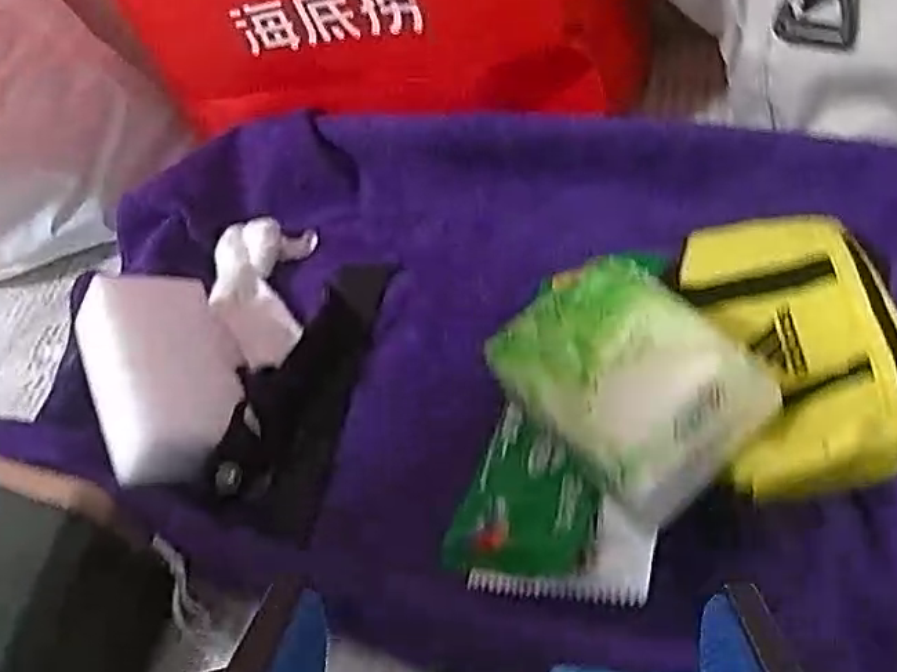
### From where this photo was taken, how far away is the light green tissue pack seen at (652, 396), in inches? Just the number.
8.8

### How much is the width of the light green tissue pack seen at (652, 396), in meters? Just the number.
0.053

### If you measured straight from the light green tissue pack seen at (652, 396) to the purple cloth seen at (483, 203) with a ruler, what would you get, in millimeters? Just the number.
172

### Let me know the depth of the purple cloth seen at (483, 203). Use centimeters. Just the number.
36.7

